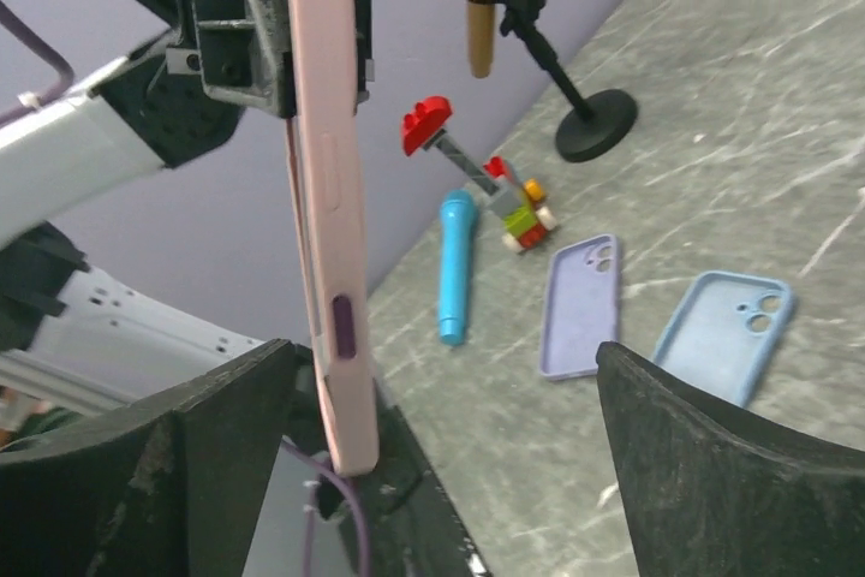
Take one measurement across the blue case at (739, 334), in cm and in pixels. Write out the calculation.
Physical size ≈ 7.8 cm
Edge pixels: (680, 305), (773, 351)
Size in the image = √((773 − 680)² + (351 − 305)²) = 104 px
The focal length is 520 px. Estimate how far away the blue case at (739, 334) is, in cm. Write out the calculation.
Distance from the camera = focal length × physical size ÷ size in the image = 520 × 7.8 ÷ 104 = 39.0 cm
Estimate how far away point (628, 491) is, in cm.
12.0
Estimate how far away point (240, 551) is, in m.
0.114
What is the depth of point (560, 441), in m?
0.445
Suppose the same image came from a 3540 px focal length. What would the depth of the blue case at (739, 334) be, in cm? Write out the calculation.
Distance from the camera = focal length × physical size ÷ size in the image = 3540 × 7.8 ÷ 104 = 265.5 cm
